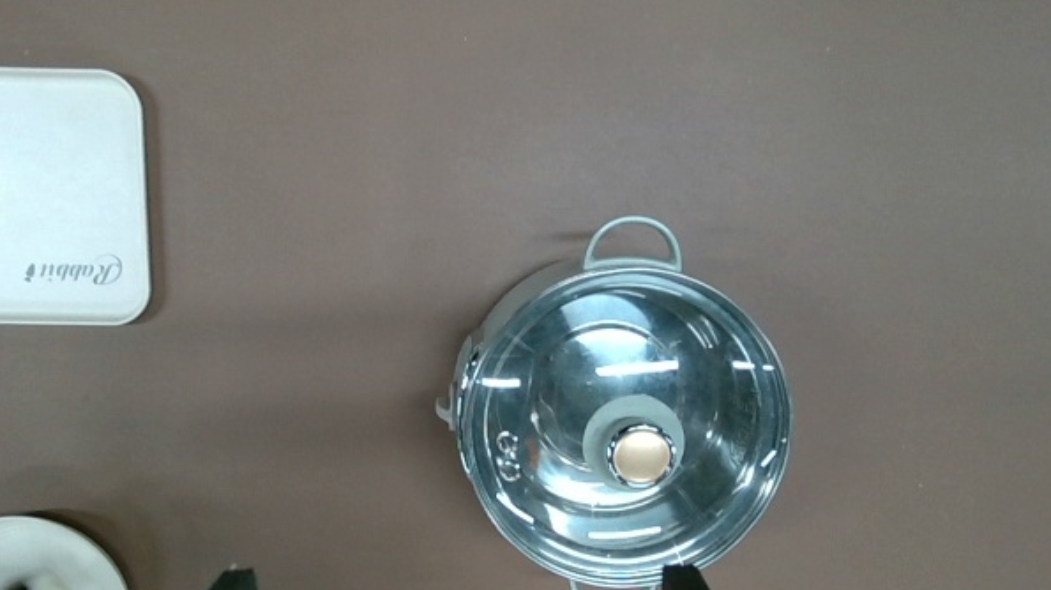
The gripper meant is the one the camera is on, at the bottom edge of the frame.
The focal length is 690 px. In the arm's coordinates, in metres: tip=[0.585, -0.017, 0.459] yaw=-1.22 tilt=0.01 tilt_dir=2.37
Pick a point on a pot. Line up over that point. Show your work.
Pot: at (617, 410)
Spot straight below the gripper: (492, 352)
Error right in the picture ≈ 0.087 m
Error up in the picture ≈ -0.035 m
Picture right, in the arm's axes = (cos(yaw), sin(yaw)) = (cos(-1.22), sin(-1.22)) = (0.344, -0.939)
Picture up, in the arm's axes = (-sin(yaw), cos(yaw)) = (0.939, 0.344)
Move = error right · picture right + error up · picture up = 0.087 · (0.344, -0.939) + (-0.035) · (0.939, 0.344) = (-0.003, -0.094) m
Target = tip + move = (0.585, -0.017) + (-0.003, -0.094) = (0.582, -0.111) m
Length of the move = √((-0.003)² + (-0.094)²) = 0.094 m
Lined up before the move (within 0.02 m)? 0.094 ≥ 0.02, so no
